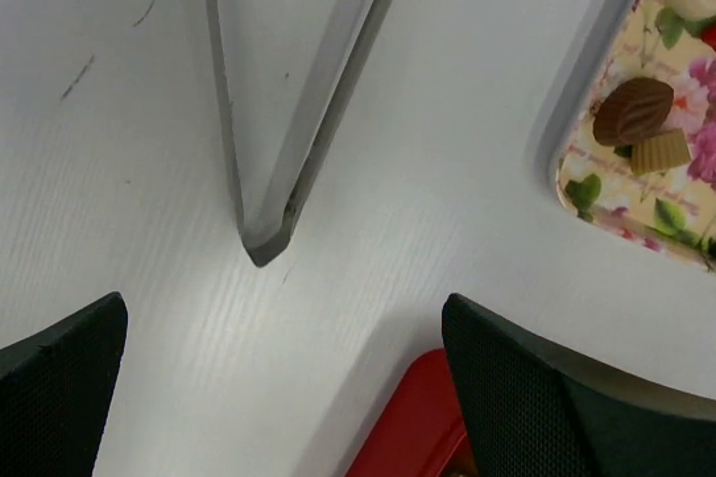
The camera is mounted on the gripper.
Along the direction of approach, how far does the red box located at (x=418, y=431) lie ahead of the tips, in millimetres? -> 9 mm
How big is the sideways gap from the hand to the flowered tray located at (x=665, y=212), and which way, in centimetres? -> Right: 19.9 cm
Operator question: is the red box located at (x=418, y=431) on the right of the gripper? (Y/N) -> Y
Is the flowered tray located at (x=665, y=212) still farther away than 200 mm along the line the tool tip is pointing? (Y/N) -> N
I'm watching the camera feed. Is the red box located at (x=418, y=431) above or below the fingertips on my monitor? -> Below
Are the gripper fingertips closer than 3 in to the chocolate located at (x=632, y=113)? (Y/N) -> N
